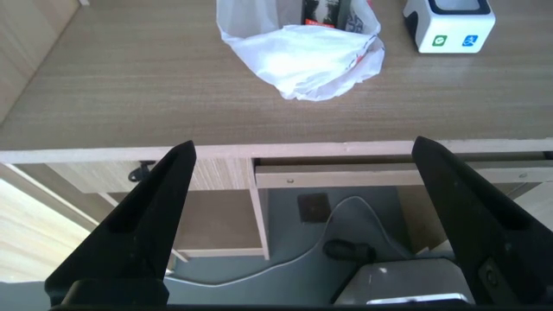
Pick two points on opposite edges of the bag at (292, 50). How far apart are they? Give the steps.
True span: about 20.1 cm
Endpoints: (233, 50), (384, 50)
Apparent span = 384 - 233 = 151 px
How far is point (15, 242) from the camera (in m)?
0.546
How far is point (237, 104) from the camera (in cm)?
37.1
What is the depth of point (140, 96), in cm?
37.9
